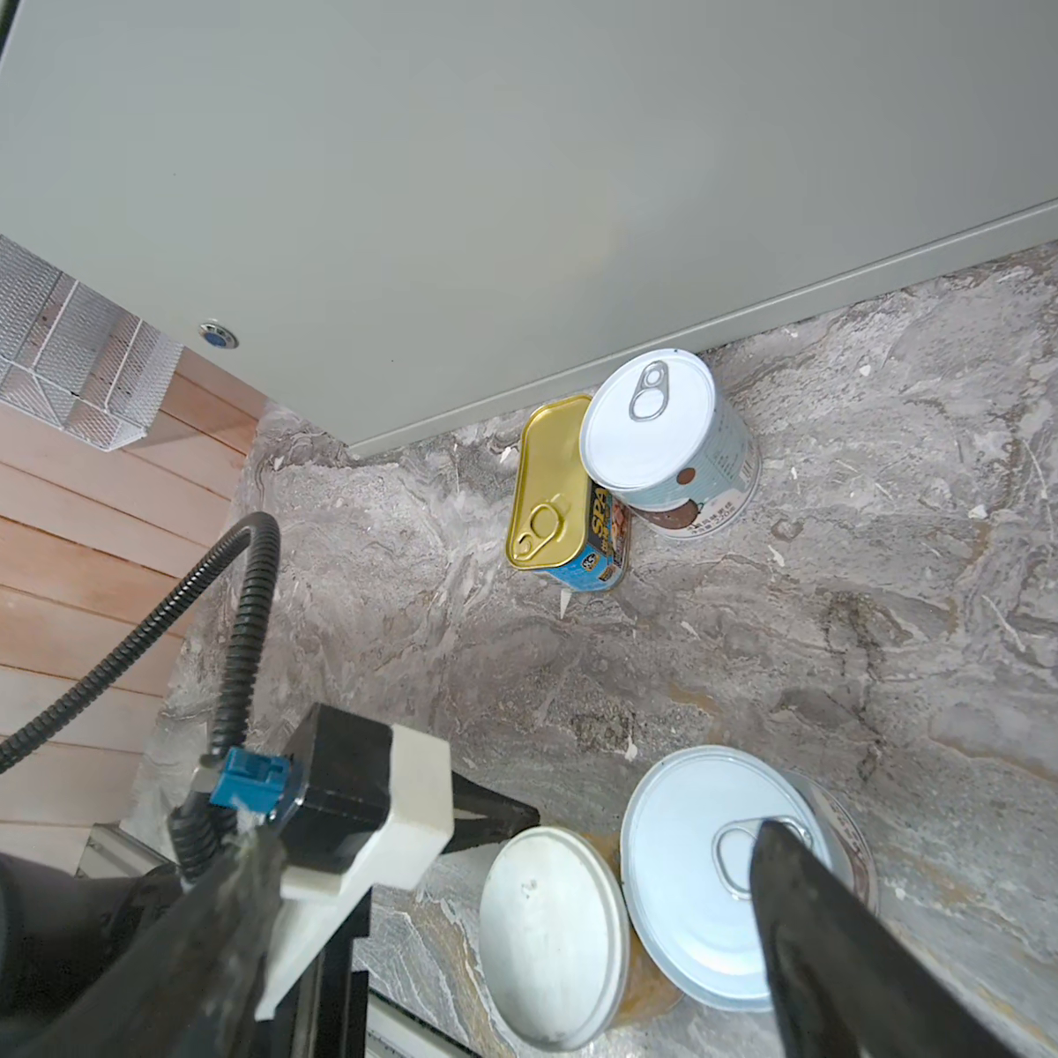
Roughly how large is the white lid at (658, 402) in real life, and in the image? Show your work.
Actual span ≈ 7.5 cm
Edges: (602, 483), (693, 354)
Apparent span = √((693 − 602)² + (483 − 354)²) = 158 px
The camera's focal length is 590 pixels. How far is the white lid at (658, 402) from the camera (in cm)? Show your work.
Distance from the camera = focal length × actual span ÷ apparent span = 590 × 7.5 ÷ 158 = 28.0 cm
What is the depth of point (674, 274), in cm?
31.8
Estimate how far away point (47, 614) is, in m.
0.67
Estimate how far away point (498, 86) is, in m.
0.24
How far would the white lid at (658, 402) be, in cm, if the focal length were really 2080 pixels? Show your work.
Distance from the camera = focal length × actual span ÷ apparent span = 2080 × 7.5 ÷ 158 = 98.7 cm
